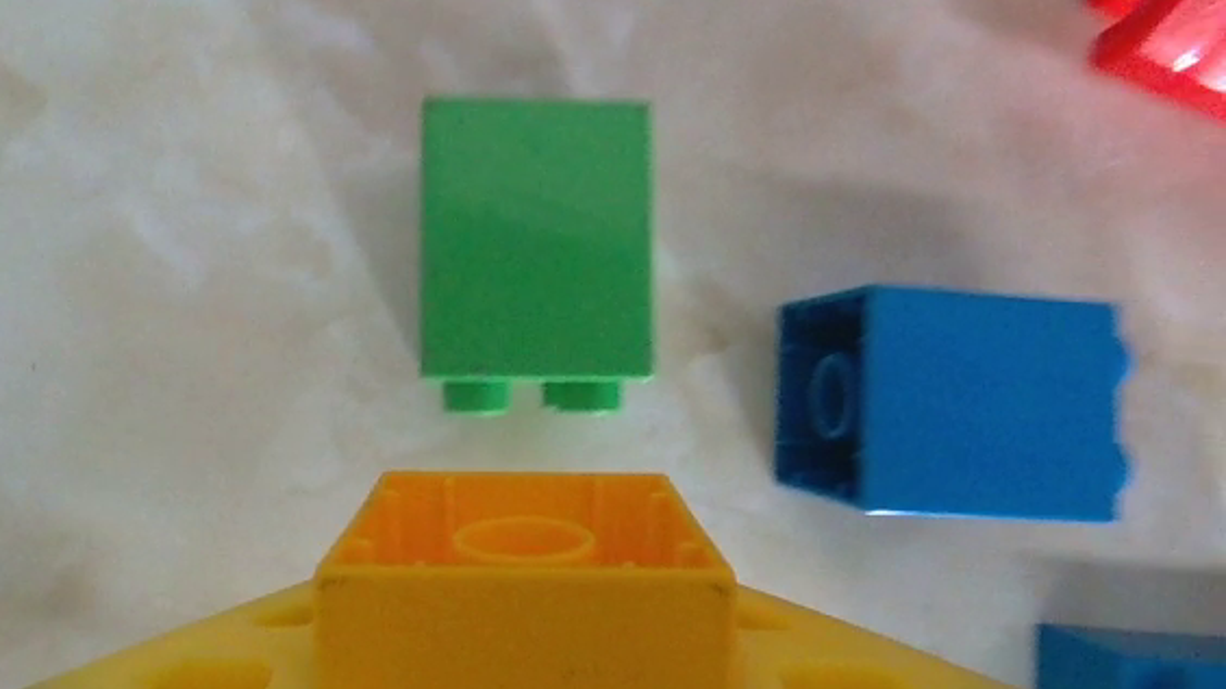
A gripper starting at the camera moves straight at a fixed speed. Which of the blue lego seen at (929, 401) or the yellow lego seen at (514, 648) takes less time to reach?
the yellow lego
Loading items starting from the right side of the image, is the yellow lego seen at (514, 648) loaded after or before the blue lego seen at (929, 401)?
after
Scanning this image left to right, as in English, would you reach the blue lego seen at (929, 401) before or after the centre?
after
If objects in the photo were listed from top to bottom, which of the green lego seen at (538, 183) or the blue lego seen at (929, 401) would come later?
the blue lego
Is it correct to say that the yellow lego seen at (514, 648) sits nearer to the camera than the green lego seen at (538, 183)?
yes
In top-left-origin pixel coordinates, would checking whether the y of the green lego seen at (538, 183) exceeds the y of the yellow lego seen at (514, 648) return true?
no
